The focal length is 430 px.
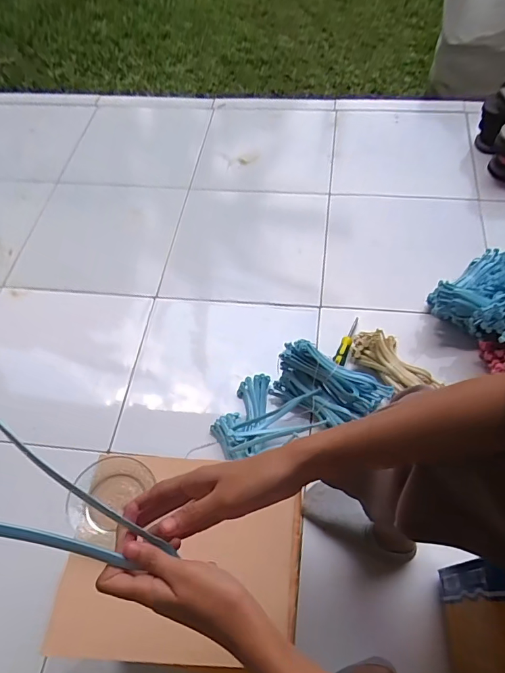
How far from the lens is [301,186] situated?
5.220 ft

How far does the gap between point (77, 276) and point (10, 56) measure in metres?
1.193

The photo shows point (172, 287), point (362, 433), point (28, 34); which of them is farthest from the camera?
point (28, 34)

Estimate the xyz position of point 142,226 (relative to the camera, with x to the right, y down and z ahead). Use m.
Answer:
(-0.345, -0.328, 1.457)

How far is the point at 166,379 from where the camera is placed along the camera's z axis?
4.035 ft

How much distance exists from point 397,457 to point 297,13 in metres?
2.582

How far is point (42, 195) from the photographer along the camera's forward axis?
4.263ft

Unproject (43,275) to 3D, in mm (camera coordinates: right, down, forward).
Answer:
(-727, -186, 1579)

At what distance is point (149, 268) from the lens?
1.643 m

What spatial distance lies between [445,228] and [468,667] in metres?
1.084

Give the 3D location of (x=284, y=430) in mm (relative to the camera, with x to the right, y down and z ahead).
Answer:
(65, 189, 789)

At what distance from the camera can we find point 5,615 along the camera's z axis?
2.216 feet

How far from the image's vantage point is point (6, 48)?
215.1 centimetres

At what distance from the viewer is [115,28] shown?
7.346 feet

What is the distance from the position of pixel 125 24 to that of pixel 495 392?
2511 mm

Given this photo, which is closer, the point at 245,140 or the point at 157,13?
the point at 245,140

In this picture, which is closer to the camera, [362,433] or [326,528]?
[362,433]

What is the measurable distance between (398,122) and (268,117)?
1.269ft

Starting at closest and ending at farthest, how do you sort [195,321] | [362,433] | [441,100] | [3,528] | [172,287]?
[3,528] → [362,433] → [195,321] → [441,100] → [172,287]

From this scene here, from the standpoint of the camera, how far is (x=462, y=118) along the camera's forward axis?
134.1 centimetres

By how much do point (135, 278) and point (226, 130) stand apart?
60.5 cm

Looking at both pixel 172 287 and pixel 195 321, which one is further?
pixel 172 287

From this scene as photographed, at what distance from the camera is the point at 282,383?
83.4cm
